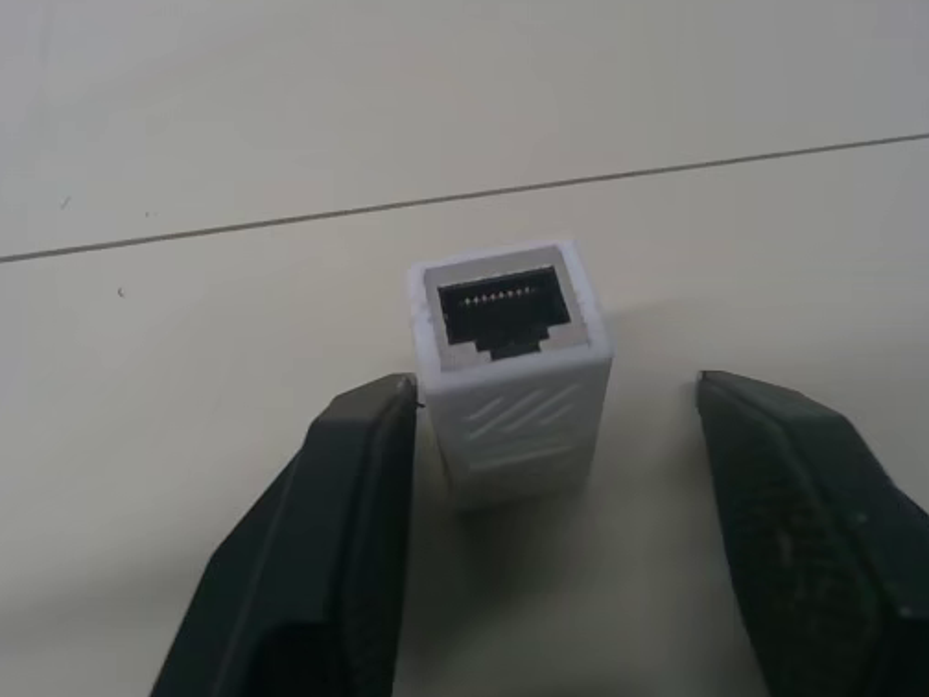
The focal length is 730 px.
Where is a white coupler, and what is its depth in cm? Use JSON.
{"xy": [511, 377], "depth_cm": 8.1}
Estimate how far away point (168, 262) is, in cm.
13.1
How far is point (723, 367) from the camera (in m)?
0.112
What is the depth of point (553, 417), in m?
0.090
